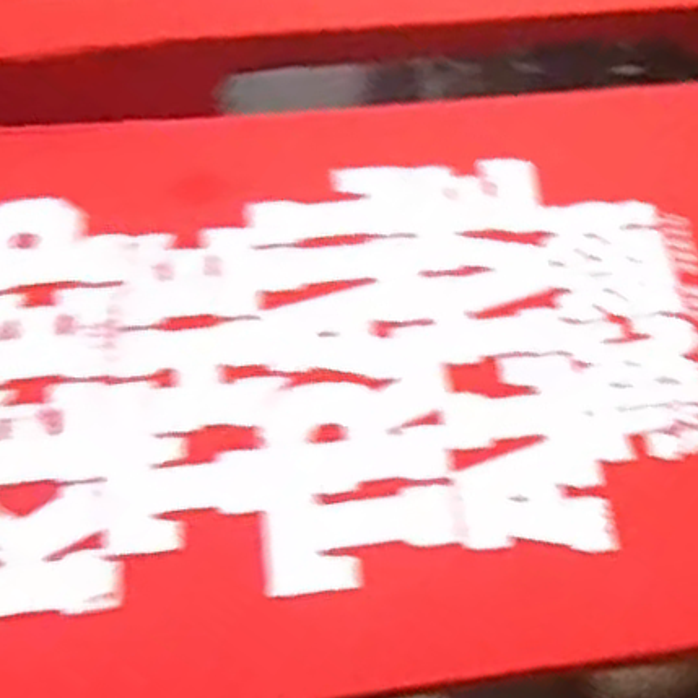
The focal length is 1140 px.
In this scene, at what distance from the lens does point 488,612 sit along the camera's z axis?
593mm

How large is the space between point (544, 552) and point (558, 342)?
0.135 metres

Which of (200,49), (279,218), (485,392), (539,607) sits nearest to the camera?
(539,607)

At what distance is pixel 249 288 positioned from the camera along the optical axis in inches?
28.10

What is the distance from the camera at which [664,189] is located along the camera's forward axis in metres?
0.759

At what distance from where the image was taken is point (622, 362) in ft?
2.186

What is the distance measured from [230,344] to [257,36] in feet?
0.918

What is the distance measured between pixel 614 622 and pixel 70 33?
560 millimetres

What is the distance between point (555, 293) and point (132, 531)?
283 millimetres

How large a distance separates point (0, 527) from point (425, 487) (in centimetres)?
22.4

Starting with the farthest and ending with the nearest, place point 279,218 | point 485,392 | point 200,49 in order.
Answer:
point 200,49 → point 279,218 → point 485,392

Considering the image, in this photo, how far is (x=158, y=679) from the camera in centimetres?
58.4

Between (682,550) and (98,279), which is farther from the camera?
(98,279)

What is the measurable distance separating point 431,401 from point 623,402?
0.113 m

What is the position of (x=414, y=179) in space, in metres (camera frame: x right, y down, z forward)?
(0.043, -0.112, 0.750)

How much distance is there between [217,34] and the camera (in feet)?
2.790

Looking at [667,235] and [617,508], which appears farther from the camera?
[667,235]

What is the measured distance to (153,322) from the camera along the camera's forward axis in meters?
0.702

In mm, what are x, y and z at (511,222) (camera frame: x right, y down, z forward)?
(106, -83, 732)

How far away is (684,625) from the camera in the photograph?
22.78 inches

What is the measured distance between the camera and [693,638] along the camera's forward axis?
22.67 inches

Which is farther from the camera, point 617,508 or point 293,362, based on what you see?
point 293,362

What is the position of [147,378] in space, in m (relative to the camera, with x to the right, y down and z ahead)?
(-0.115, 0.017, 0.685)
